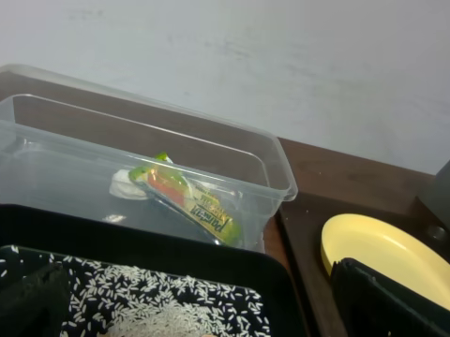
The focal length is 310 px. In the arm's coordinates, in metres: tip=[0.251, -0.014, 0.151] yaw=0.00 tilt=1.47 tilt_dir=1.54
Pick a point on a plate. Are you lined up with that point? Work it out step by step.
Plate: at (359, 238)
Going straight down, the gripper lands: below the image
Offset right in the image ~ 0.268 m
Offset up in the image ~ 0.231 m
Image right, in the arm's axes = (cos(yaw), sin(yaw)) = (cos(0.00), sin(0.00)) = (1.000, 0.000)
Image up, in the arm's axes = (-sin(yaw), cos(yaw)) = (0.000, 1.000)
Move = offset right * image right + offset up * image up = 0.268 * (1.000, 0.000) + 0.231 * (0.000, 1.000) = (0.268, 0.231) m
New position = tip + move = (0.251, -0.014) + (0.268, 0.231) = (0.519, 0.217) m
Distance to move = sqrt(0.268**2 + 0.231**2) = 0.354 m
Lined up (within 0.02 m)? 0.354 >= 0.02, so no
